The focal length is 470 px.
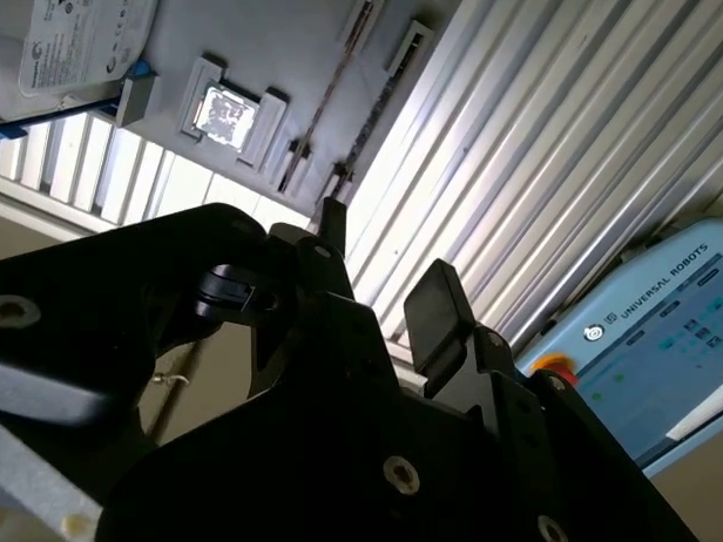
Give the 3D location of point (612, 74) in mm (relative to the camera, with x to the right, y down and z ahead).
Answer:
(176, -138, 324)

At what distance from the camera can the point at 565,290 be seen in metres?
0.410

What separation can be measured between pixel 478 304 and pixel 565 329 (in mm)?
74

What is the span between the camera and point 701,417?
17.46 inches

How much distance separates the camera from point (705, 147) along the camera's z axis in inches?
13.74

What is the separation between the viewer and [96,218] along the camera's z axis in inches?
14.78

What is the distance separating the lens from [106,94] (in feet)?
0.932

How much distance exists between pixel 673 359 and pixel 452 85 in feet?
1.012

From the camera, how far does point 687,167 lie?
0.356m

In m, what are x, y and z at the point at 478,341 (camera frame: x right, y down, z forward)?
(0.029, 0.018, 0.115)

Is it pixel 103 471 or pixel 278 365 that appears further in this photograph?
pixel 278 365

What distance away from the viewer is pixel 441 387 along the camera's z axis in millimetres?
115

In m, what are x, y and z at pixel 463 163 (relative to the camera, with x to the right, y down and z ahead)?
(0.077, -0.082, 0.354)

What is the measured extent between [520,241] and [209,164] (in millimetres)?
255

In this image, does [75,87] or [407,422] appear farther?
[75,87]

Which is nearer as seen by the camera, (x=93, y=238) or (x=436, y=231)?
(x=93, y=238)

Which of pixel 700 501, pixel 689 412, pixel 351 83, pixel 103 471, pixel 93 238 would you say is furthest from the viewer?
pixel 700 501

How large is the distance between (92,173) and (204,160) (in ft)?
0.306

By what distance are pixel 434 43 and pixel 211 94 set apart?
154 millimetres

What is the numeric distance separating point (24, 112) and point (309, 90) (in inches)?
6.68

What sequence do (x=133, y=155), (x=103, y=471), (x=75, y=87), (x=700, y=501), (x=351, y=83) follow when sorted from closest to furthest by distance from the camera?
(x=103, y=471) < (x=75, y=87) < (x=351, y=83) < (x=133, y=155) < (x=700, y=501)

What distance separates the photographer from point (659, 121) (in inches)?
13.36

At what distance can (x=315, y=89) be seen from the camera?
0.322 meters
